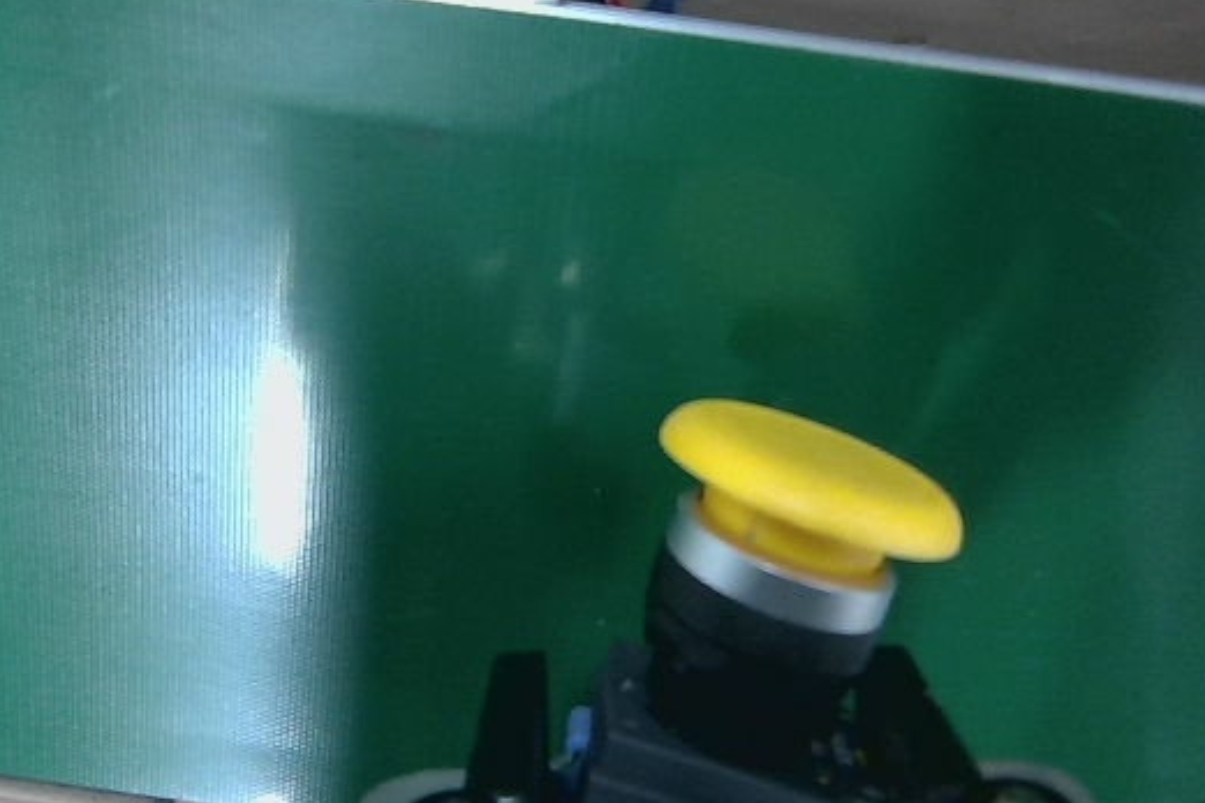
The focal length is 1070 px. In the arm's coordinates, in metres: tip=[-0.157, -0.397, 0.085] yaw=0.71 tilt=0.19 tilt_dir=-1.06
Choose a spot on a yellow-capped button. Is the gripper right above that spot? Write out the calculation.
Yellow-capped button: pixel (806, 496)
Going straight down, the gripper lands at: (697, 710)
Error right in the picture ≈ 0.012 m
Error up in the picture ≈ 0.042 m
Picture right, in the arm's axes = (cos(yaw), sin(yaw)) = (cos(0.71), sin(0.71)) = (0.758, 0.652)
Picture up, in the arm's axes = (-sin(yaw), cos(yaw)) = (-0.652, 0.758)
Move = error right × picture right + error up × picture up = 0.012 × (0.758, 0.652) + 0.042 × (-0.652, 0.758) = (-0.018, 0.040) m
Target = tip + move = (-0.157, -0.397) + (-0.018, 0.040) = (-0.175, -0.357) m
Length of the move = √((-0.018)² + 0.040²) = 0.044 m
Lined up (within 0.02 m)? 0.044 ≥ 0.02, so no
